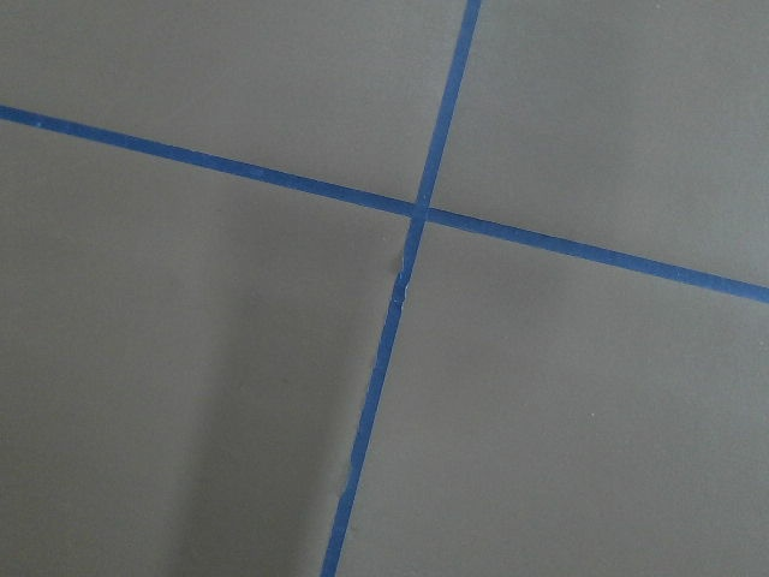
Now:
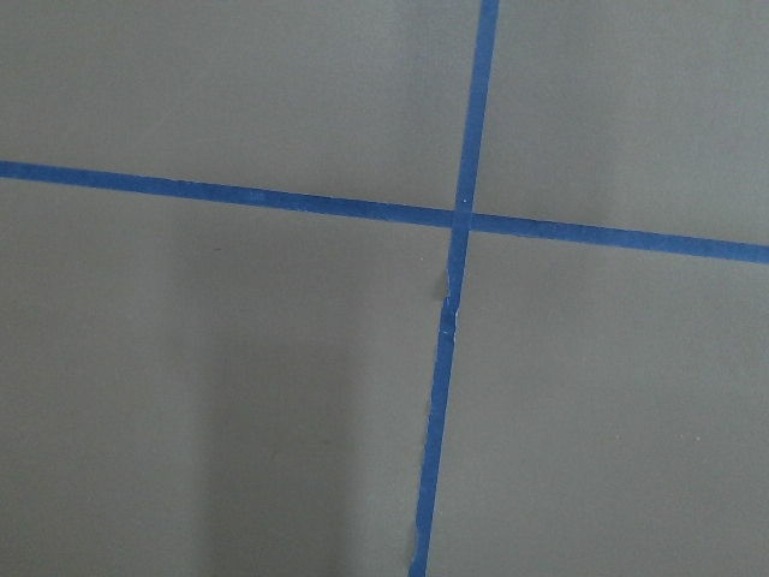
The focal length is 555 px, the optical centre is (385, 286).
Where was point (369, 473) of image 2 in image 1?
[317, 411]
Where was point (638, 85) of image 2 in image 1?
[572, 124]
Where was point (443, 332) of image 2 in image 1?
[394, 300]
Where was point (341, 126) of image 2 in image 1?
[333, 126]
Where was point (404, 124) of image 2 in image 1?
[383, 130]
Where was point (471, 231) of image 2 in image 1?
[426, 222]
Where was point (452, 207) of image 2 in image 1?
[413, 200]
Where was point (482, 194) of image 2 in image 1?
[439, 193]
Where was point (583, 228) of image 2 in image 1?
[516, 231]
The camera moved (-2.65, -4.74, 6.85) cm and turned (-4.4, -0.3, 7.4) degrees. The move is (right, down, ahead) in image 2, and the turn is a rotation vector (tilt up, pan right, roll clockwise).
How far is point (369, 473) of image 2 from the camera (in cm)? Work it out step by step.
Match in image 1: (317, 411)
Lens distortion: small
Corrected for the turn = (317, 411) rotated by (4.4, 0.3, -7.4) degrees = (335, 374)
Disparity in y = 374 - 473 = -99 px
Pixels from centre = 374 - 286 = 88 px
Depth = (focal length * move down - pixels from centre * move ahead) / disparity = (555 * (-4.74) - 88 * 6.85) / (-99) = (-2630.7 - 602.8) / (-99) = -3233.5 / (-99) = 32.7 cm
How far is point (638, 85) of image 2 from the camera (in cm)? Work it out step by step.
Match in image 1: (572, 124)
Lens distortion: small
Corrected for the turn = (572, 124) rotated by (4.4, 0.3, -7.4) degrees = (555, 52)
Disparity in x = 555 - 638 = -83 px
Pixels from centre = 555 - 385 = 170 px
Depth = (focal length * move right - pixels from centre * move ahead) / disparity = (555 * (-2.65) - 170 * 6.85) / (-83) = (-1470.75 - 1164.5) / (-83) = -2635.25 / (-83) = 31.8 cm
